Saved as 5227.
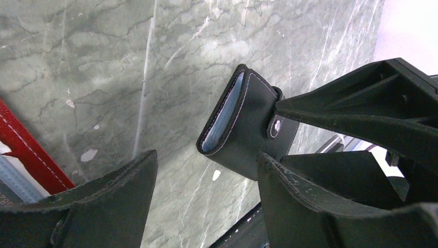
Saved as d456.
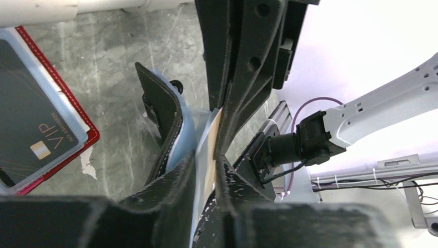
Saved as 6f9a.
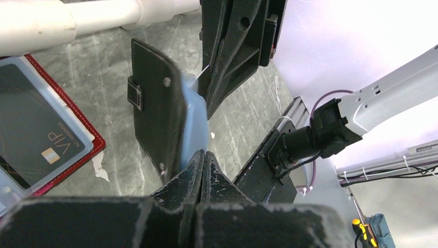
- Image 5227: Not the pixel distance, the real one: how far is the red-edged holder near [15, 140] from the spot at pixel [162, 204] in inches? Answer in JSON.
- {"value_in": 4}
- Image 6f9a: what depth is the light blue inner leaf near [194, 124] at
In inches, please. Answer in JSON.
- {"value_in": 6}
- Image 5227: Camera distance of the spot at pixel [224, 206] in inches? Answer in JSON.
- {"value_in": 9}
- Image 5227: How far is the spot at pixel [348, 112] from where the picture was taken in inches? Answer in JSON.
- {"value_in": 6}
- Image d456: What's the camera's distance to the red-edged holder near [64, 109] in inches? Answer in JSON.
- {"value_in": 7}
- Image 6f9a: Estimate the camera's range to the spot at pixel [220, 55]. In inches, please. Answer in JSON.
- {"value_in": 7}
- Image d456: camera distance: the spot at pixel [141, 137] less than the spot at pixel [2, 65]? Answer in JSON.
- {"value": false}
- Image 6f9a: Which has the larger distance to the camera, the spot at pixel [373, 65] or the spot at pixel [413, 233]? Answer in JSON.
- {"value": "spot at pixel [413, 233]"}
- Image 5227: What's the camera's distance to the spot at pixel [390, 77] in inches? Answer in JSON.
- {"value_in": 6}
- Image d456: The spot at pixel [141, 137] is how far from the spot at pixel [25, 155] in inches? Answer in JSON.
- {"value_in": 4}
